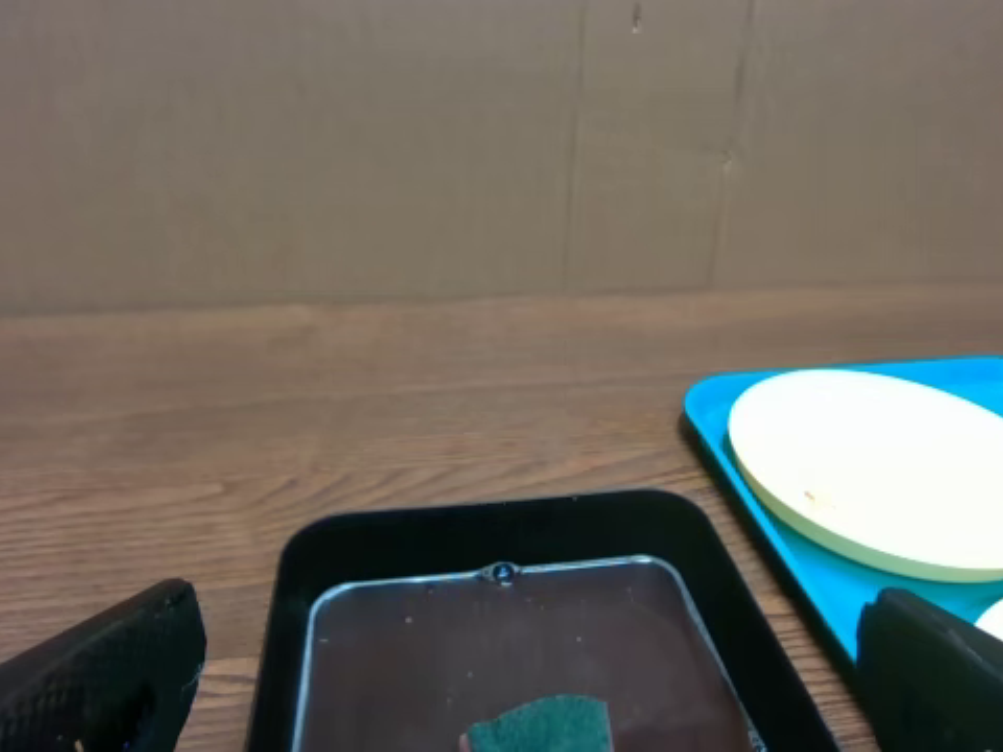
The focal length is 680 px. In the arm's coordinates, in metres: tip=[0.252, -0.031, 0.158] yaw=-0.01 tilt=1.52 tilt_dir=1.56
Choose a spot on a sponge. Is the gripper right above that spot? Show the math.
Sponge: at (538, 721)
Spot straight below the gripper: below the picture
Error right in the picture ≈ 0.009 m
Error up in the picture ≈ 0.080 m
Picture right, in the arm's axes = (cos(yaw), sin(yaw)) = (cos(-0.01), sin(-0.01)) = (1.000, -0.010)
Picture up, in the arm's axes = (-sin(yaw), cos(yaw)) = (0.010, 1.000)
Move = error right · picture right + error up · picture up = 0.009 · (1.000, -0.010) + 0.080 · (0.010, 1.000) = (0.010, 0.080) m
New position = tip + move = (0.252, -0.031) + (0.010, 0.080) = (0.262, 0.049) m
Distance to move = √(0.010² + 0.080²) = 0.081 m
Lined up (within 0.02 m)? 0.081 ≥ 0.02, so no
